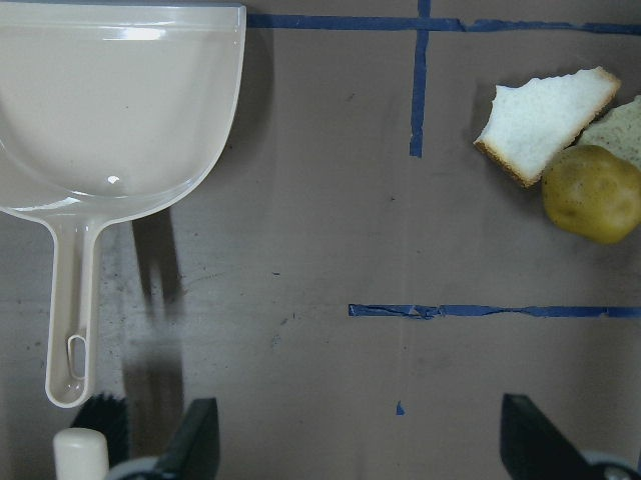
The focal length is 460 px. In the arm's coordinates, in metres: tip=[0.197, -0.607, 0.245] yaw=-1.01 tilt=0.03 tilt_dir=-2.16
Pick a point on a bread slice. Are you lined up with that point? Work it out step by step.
Bread slice: at (537, 117)
Spot straight below the gripper: (333, 273)
Offset right in the picture: about 0.164 m
Offset up in the picture: about 0.130 m
Picture right, in the arm's axes = (cos(yaw), sin(yaw)) = (cos(-1.01), sin(-1.01)) = (0.532, -0.847)
Picture up, in the arm's axes = (-sin(yaw), cos(yaw)) = (0.847, 0.532)
Move = offset right * picture right + offset up * picture up = 0.164 * (0.532, -0.847) + 0.130 * (0.847, 0.532) = (0.197, -0.070) m
Goal = tip + move = (0.197, -0.607) + (0.197, -0.070) = (0.394, -0.677) m
Distance to move = sqrt(0.197^2 + (-0.070)^2) = 0.209 m
Lined up (within 0.02 m)? 0.209 >= 0.02, so no
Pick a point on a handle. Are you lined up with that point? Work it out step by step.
Handle: at (70, 380)
Spot straight below the gripper: (333, 273)
Offset right in the picture: about -0.189 m
Offset up in the picture: about -0.057 m
Picture right, in the arm's axes = (cos(yaw), sin(yaw)) = (cos(-1.01), sin(-1.01)) = (0.532, -0.847)
Picture up, in the arm's axes = (-sin(yaw), cos(yaw)) = (0.847, 0.532)
Move = offset right * picture right + offset up * picture up = -0.189 * (0.532, -0.847) + (-0.057) * (0.847, 0.532) = (-0.149, 0.130) m
Goal = tip + move = (0.197, -0.607) + (-0.149, 0.130) = (0.048, -0.477) m
Distance to move = sqrt((-0.149)^2 + 0.130^2) = 0.198 m
Lined up (within 0.02 m)? 0.198 >= 0.02, so no
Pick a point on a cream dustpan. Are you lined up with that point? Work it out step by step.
Cream dustpan: at (118, 92)
Spot straight below the gripper: (333, 273)
Offset right in the picture: about -0.173 m
Offset up in the picture: about 0.155 m
Picture right, in the arm's axes = (cos(yaw), sin(yaw)) = (cos(-1.01), sin(-1.01)) = (0.532, -0.847)
Picture up, in the arm's axes = (-sin(yaw), cos(yaw)) = (0.847, 0.532)
Move = offset right * picture right + offset up * picture up = -0.173 * (0.532, -0.847) + 0.155 * (0.847, 0.532) = (0.039, 0.229) m
Goal = tip + move = (0.197, -0.607) + (0.039, 0.229) = (0.236, -0.378) m
Distance to move = sqrt(0.039^2 + 0.229^2) = 0.232 m
Lined up (within 0.02 m)? 0.232 >= 0.02, so no
